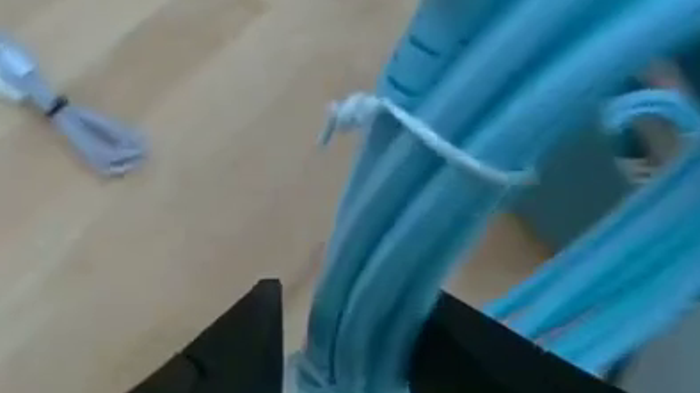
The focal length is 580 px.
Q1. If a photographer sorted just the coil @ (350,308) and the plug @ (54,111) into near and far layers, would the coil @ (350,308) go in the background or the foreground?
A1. the foreground

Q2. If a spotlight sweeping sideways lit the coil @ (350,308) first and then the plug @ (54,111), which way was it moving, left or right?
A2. left

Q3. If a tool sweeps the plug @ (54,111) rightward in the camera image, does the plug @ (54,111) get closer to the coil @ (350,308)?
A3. yes

